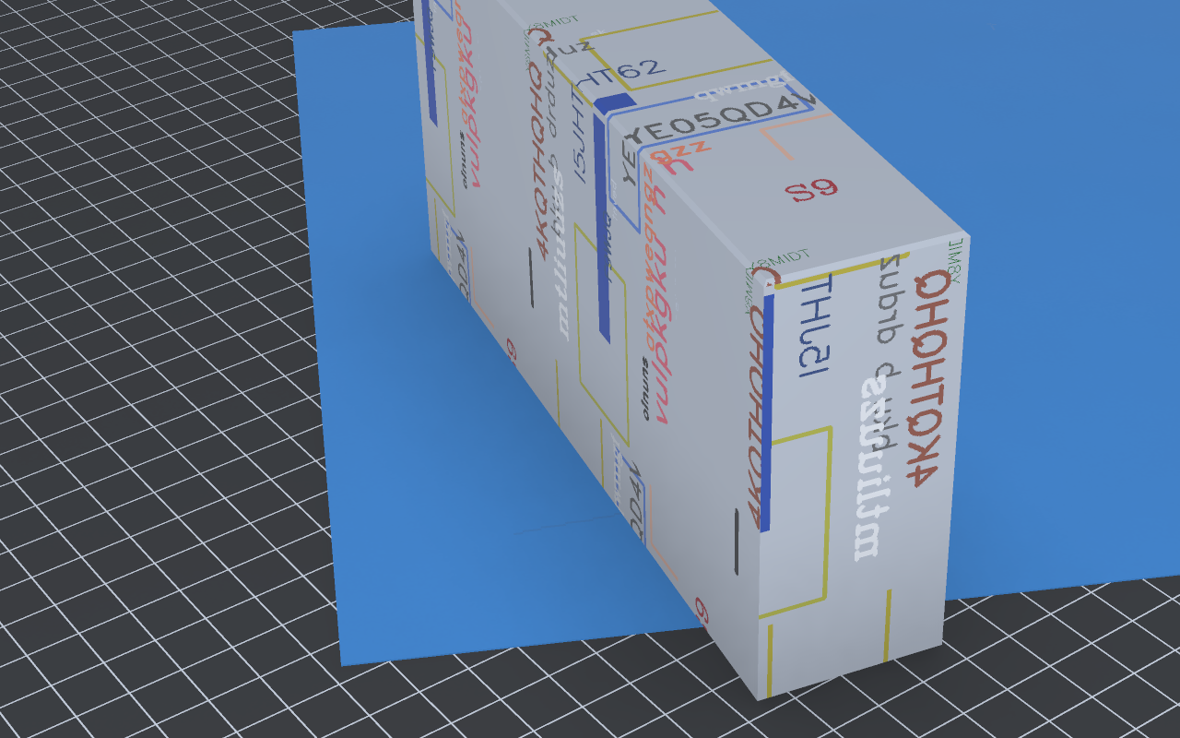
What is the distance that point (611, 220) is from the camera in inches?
16.73

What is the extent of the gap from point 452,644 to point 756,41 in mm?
252

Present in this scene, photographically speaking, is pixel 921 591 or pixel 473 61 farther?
pixel 473 61

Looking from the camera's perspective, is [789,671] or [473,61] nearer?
[789,671]

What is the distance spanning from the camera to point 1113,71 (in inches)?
24.03

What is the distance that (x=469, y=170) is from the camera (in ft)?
1.640

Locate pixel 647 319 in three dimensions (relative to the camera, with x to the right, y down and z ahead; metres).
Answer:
(0.010, -0.009, 0.420)

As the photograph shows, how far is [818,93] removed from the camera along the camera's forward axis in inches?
23.80

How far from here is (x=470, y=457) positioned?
47.7cm

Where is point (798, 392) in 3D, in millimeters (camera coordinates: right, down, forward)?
(33, 4, 381)

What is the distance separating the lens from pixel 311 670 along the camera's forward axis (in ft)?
1.394

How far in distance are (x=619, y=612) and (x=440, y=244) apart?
0.129 meters

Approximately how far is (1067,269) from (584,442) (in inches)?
5.02

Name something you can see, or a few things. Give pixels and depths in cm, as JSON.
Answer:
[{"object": "box", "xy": [711, 312], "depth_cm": 39.0}]

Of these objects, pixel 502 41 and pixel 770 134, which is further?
pixel 502 41

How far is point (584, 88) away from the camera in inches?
16.68

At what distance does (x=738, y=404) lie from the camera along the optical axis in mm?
389

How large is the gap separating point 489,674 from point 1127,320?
172mm
